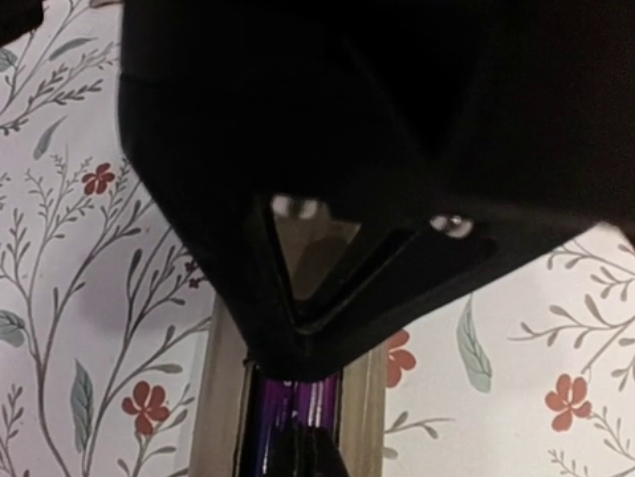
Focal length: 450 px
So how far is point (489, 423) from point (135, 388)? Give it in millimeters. 107 millimeters
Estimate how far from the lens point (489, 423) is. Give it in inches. 4.8 inches
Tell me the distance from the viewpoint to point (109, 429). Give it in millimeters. 118 millimeters
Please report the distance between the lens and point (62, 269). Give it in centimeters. 14.1 centimeters
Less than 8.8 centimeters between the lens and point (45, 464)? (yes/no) no
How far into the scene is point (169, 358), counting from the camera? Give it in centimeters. 13.0 centimeters
